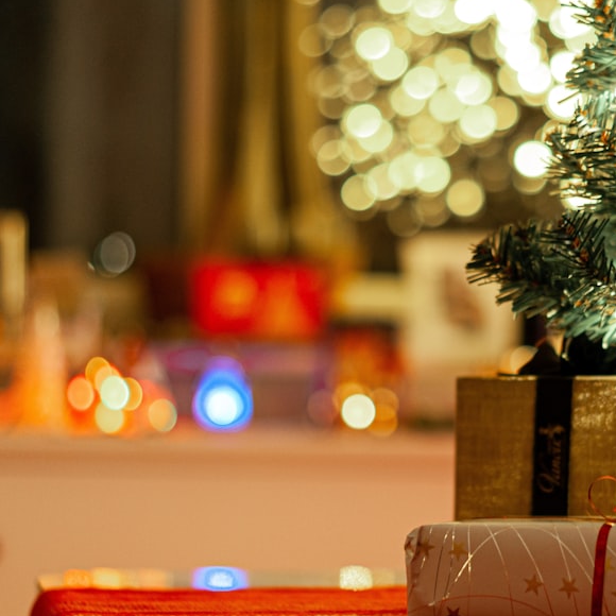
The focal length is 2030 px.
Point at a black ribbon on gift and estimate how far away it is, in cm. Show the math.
Position in the image: (551, 429)
Opposite edges: (547, 342), (551, 514)
Apparent size = √((551 − 547)² + (514 − 342)²) = 172 px
Real size ≈ 11.2 cm
Depth = focal length × real size ÷ apparent size = 2030 × 11.2 ÷ 172 = 132.2 cm
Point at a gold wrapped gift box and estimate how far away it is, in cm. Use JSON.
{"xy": [588, 438], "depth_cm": 132.1}
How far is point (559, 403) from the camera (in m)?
1.329
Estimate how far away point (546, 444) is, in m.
1.326
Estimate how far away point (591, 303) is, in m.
1.305
